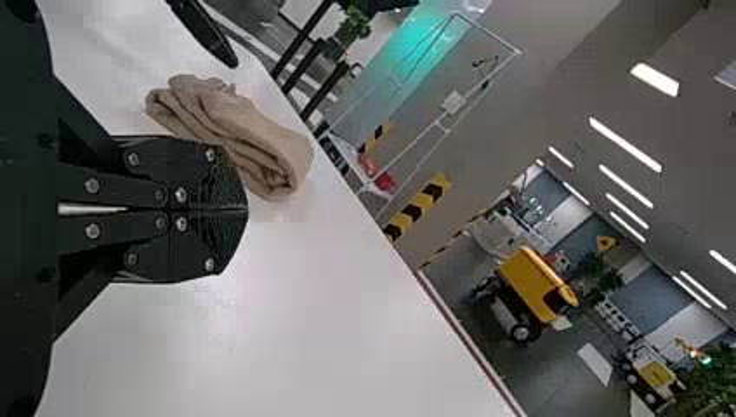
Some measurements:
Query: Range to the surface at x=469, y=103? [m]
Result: 2.366 metres.
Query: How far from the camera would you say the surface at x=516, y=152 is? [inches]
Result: 100.5 inches.
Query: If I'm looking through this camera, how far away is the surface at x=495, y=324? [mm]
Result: 3887 millimetres.
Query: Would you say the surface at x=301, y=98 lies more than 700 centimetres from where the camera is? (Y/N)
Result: N.
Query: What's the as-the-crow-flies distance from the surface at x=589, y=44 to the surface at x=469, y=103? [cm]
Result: 71.6 centimetres.
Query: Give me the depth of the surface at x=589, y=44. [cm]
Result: 210.4 centimetres.
